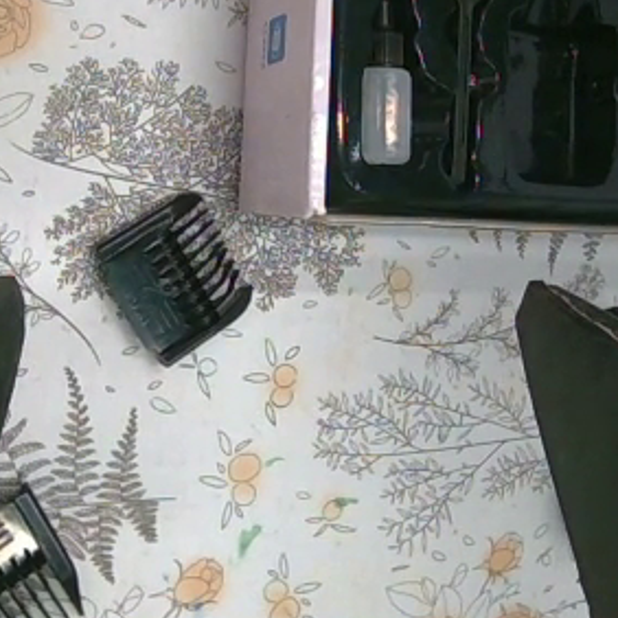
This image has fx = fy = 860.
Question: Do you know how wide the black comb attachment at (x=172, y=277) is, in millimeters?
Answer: 41 millimeters

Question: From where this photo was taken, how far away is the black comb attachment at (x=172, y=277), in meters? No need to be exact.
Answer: 0.30 meters

